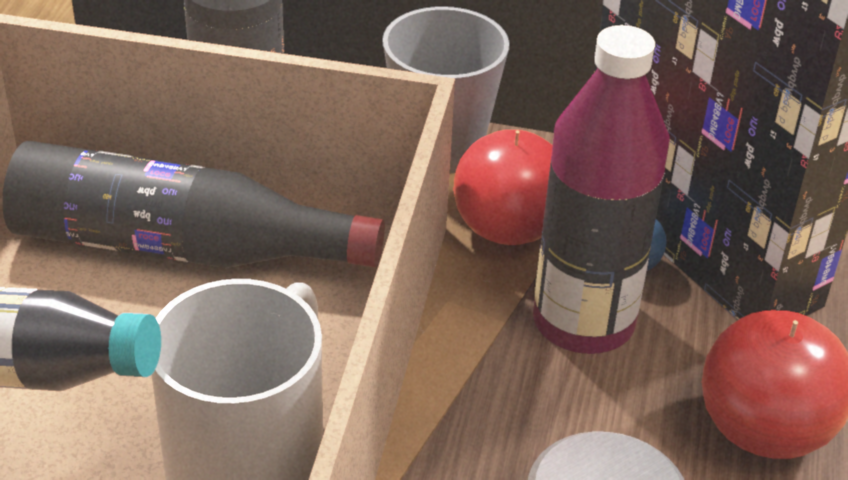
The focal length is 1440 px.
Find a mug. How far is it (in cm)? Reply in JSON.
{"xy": [237, 361], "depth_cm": 77.8}
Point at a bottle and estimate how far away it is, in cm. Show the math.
Location: (602, 201)
Edge pixels: (548, 179), (658, 199)
Apparent span = sqrt((658 - 548)^2 + (199 - 179)^2) = 112 px
Real span ≈ 6.2 cm
Distance = focal length * real span / apparent span = 1440 * 6.2 / 112 = 79.7 cm
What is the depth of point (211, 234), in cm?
87.0
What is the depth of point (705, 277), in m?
0.909
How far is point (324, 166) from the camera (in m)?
0.923
